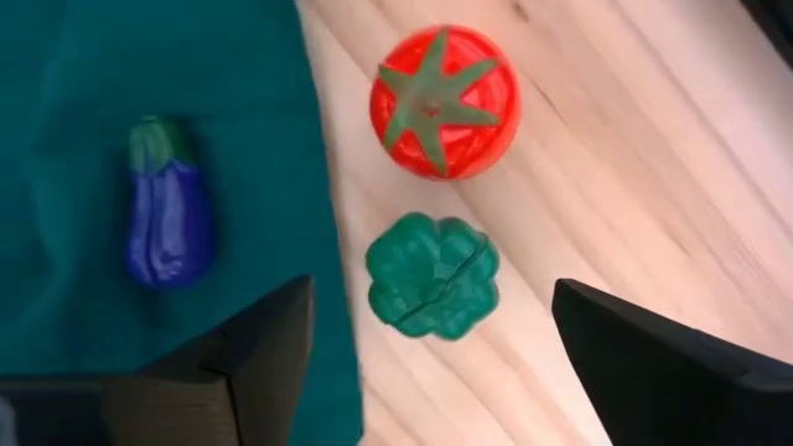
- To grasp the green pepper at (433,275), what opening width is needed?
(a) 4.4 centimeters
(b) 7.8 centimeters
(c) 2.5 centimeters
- a
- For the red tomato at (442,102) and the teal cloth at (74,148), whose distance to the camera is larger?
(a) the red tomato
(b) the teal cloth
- b
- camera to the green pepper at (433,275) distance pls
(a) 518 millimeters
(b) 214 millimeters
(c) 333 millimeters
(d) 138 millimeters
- d
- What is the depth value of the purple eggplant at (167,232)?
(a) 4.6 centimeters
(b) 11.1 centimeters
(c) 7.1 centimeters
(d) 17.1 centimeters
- d
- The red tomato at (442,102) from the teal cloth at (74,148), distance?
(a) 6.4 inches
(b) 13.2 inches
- a
